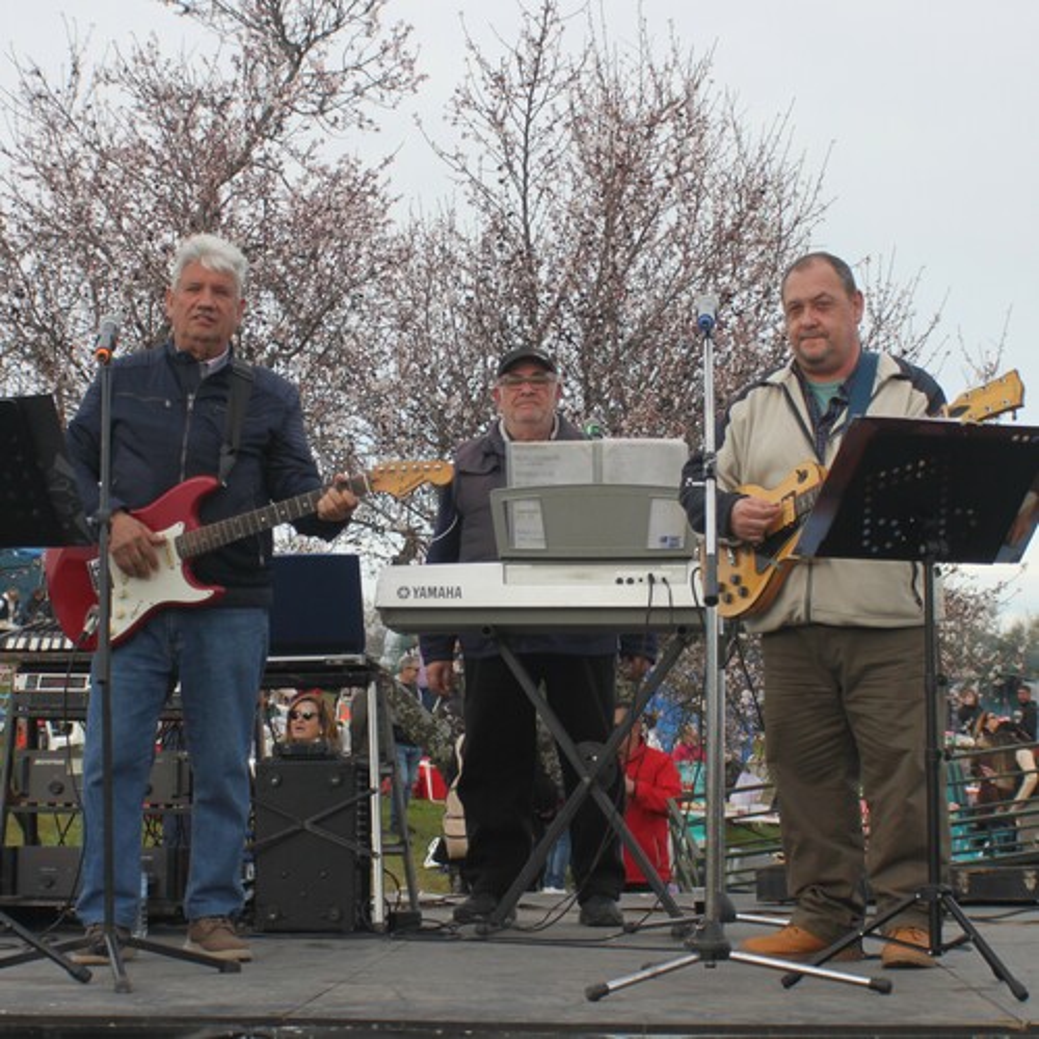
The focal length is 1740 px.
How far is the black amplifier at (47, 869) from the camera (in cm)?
702.3
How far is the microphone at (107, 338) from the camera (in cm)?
537.9
